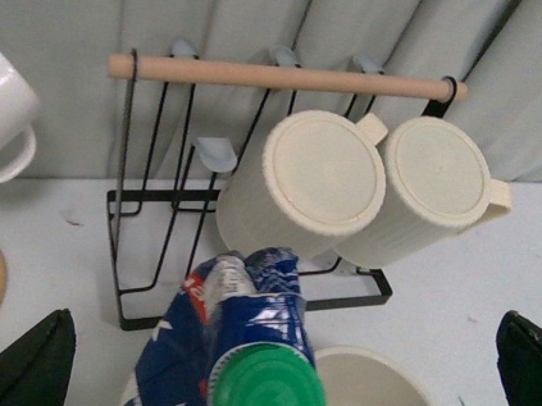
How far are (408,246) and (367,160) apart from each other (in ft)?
0.24

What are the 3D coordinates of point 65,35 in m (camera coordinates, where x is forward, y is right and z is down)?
(0.314, -0.130, -0.106)

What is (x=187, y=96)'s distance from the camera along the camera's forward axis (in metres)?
0.36

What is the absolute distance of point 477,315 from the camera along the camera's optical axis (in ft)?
1.54

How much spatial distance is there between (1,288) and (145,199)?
144mm

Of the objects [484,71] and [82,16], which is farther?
[484,71]

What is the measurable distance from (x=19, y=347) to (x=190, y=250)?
33.2cm

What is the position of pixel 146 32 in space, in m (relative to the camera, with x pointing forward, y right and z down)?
(0.343, -0.085, -0.116)

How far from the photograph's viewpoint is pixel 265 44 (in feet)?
1.22

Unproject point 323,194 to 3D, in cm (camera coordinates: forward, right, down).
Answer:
(27.6, 2.7, -0.5)

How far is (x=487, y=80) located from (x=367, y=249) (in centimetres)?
20.1

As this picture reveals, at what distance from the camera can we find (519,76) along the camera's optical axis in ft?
1.47

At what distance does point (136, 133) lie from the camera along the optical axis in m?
0.39

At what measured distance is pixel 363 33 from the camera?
1.256 feet

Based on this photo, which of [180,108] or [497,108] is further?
[497,108]

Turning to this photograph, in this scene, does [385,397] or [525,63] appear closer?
[385,397]

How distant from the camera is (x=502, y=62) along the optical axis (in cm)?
43.1

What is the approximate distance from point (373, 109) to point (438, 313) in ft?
0.65

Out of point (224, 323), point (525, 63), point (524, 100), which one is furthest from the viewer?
point (524, 100)

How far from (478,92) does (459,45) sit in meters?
0.06

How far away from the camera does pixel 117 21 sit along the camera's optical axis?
32.3 centimetres

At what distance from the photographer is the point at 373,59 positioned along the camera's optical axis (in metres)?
0.40

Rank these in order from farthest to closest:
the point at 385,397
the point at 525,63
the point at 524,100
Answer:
the point at 524,100
the point at 525,63
the point at 385,397
